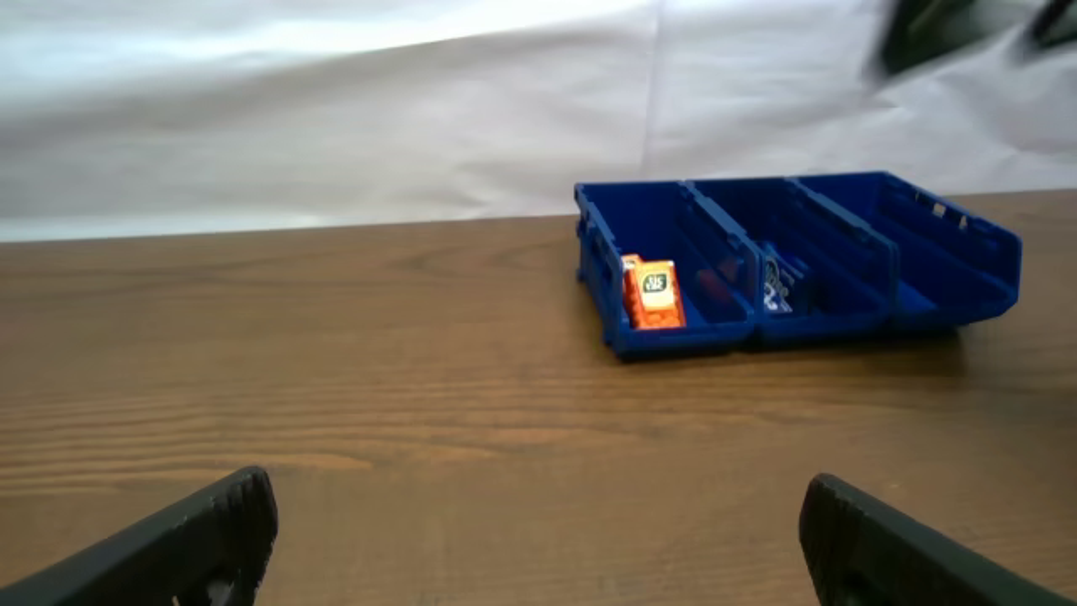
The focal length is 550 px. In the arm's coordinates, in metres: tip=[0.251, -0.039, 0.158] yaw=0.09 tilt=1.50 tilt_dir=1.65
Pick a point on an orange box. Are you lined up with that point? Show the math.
Orange box: pixel (652, 288)
Going straight down, the gripper lands: below the image
Error right in the image: about 0.075 m
Error up in the image: about 0.290 m
Image right, in the arm's axes = (cos(yaw), sin(yaw)) = (cos(0.09), sin(0.09)) = (0.996, 0.090)
Image up, in the arm's axes = (-sin(yaw), cos(yaw)) = (-0.090, 0.996)
Move = error right * image right + error up * image up = 0.075 * (0.996, 0.090) + 0.290 * (-0.090, 0.996) = (0.049, 0.296) m
New position = tip + move = (0.251, -0.039) + (0.049, 0.296) = (0.300, 0.257) m
Length of the move = sqrt(0.049^2 + 0.296^2) = 0.300 m
Lined up (within 0.02 m)? 0.300 >= 0.02, so no
